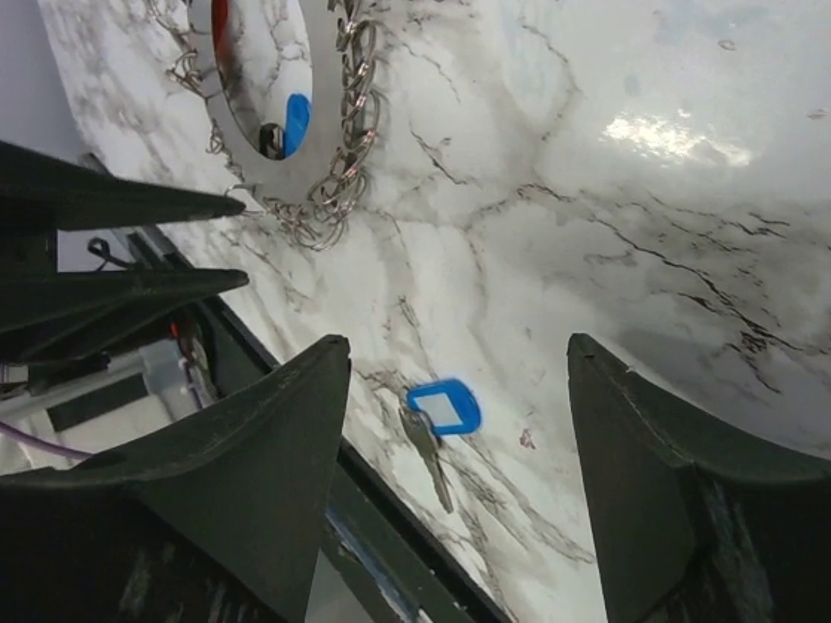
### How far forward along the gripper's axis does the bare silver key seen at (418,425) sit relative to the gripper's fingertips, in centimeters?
3.0 centimeters.

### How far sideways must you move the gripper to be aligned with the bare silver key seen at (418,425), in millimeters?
Left: 20 millimeters.

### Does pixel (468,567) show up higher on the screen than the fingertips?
No.

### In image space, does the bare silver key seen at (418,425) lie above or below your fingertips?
Below.

